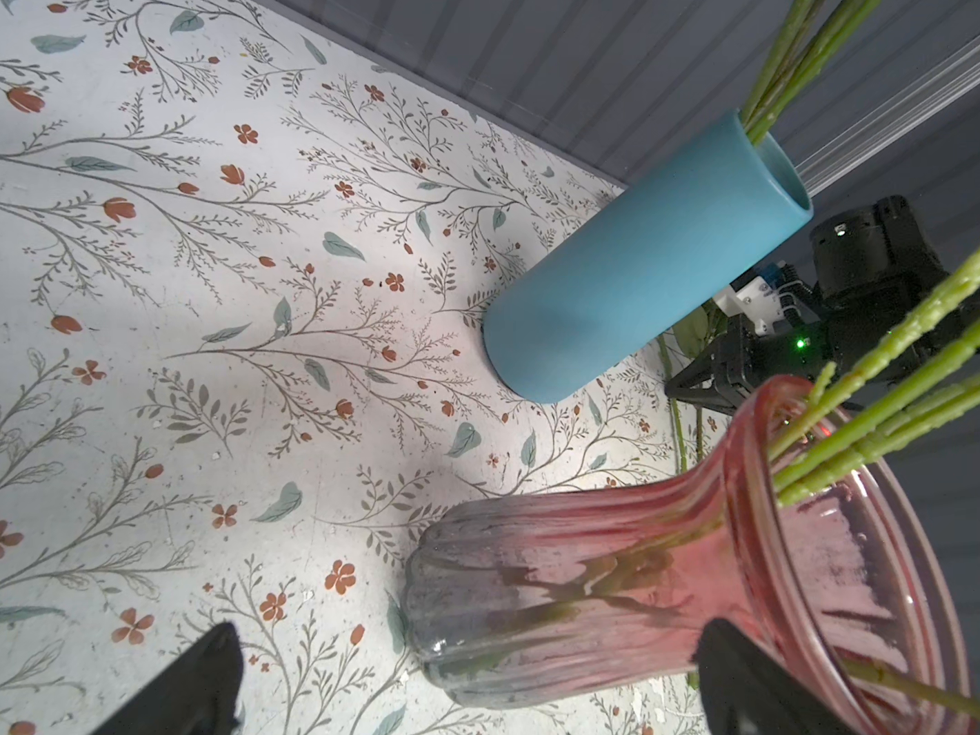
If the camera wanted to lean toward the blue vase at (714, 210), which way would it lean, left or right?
right
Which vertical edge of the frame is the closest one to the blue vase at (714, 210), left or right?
right
